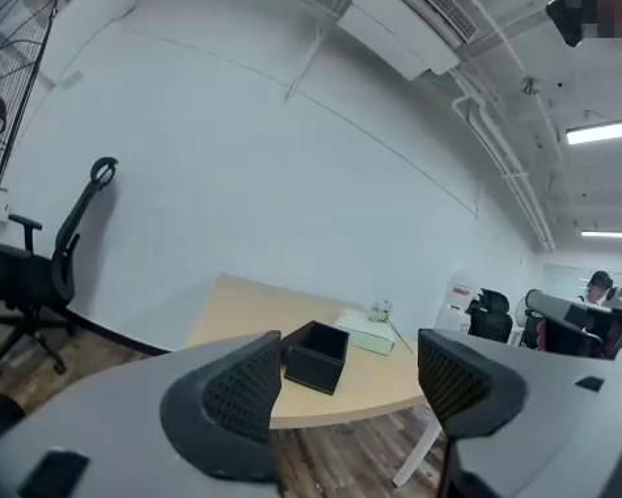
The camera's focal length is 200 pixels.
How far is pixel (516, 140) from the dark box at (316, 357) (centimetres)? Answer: 379.3 cm
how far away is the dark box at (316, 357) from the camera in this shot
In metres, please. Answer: 0.407 m
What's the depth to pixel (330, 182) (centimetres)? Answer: 137.0 cm
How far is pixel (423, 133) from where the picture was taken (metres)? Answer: 1.593 m
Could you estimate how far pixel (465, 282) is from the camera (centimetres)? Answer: 174.8 cm
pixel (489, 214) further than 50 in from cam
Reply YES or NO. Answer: YES
